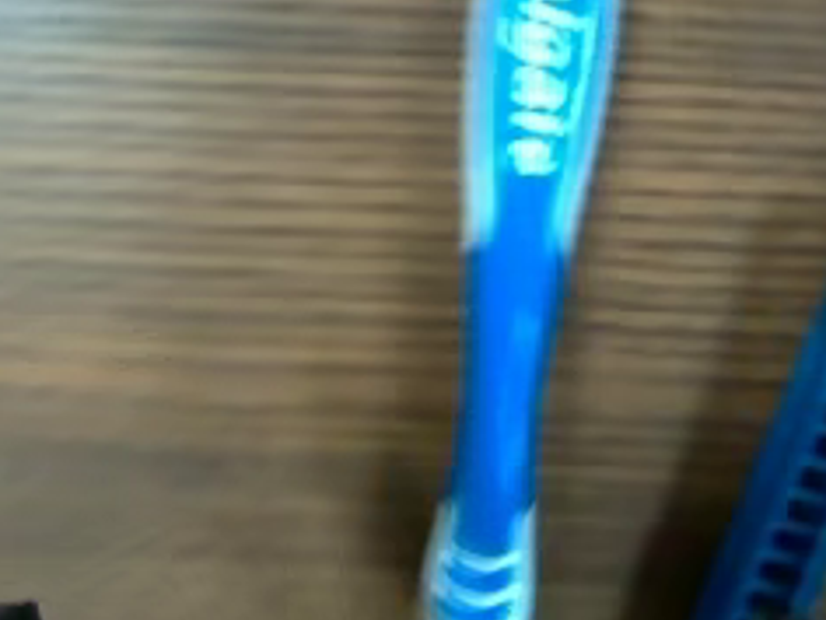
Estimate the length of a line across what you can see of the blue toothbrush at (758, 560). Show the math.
Actual size ≈ 1.2 cm
Edges: (724, 545), (816, 587)
Size in pixels = √((816 − 724)² + (587 − 545)²) = 101 px
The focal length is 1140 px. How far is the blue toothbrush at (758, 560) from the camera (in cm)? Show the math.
Depth = focal length × actual size ÷ size in pixels = 1140 × 1.2 ÷ 101 = 13.5 cm
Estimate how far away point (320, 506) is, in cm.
15.2
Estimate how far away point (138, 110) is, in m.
0.137
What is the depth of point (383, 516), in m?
0.152
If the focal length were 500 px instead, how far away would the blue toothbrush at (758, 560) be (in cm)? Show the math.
Depth = focal length × actual size ÷ size in pixels = 500 × 1.2 ÷ 101 = 5.9 cm
